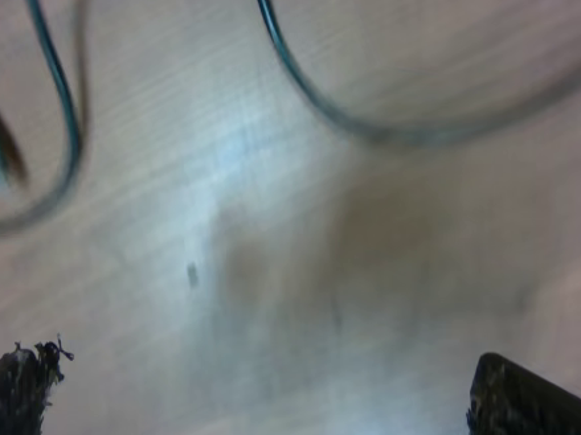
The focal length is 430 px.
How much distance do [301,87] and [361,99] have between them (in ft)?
0.09

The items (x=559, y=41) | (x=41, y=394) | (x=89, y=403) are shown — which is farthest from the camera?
(x=89, y=403)

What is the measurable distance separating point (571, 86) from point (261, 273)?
153mm

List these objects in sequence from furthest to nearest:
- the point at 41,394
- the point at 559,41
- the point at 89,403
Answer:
the point at 89,403 → the point at 559,41 → the point at 41,394

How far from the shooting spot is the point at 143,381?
0.680 ft

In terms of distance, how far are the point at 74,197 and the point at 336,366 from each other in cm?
14.7

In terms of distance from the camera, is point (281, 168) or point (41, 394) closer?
point (41, 394)

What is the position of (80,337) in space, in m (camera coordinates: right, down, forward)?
(-0.104, 0.060, 0.206)

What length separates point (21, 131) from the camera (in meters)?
0.19

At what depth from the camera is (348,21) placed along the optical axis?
0.18m

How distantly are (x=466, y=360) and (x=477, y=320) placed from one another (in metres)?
0.02

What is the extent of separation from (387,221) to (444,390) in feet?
0.28

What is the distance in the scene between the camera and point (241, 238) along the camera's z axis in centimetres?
19.7

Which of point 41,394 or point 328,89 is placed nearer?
point 41,394

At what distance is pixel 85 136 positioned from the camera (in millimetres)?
193

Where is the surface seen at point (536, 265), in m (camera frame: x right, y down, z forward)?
(0.107, 0.021, 0.193)

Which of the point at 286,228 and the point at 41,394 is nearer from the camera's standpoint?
the point at 41,394

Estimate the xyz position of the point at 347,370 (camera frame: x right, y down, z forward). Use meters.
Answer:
(0.026, 0.072, 0.203)

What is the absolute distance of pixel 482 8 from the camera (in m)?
0.18

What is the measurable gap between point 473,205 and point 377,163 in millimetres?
45

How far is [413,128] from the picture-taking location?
18.8 centimetres

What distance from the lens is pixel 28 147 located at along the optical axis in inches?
7.66

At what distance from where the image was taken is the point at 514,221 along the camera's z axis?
19.1 cm
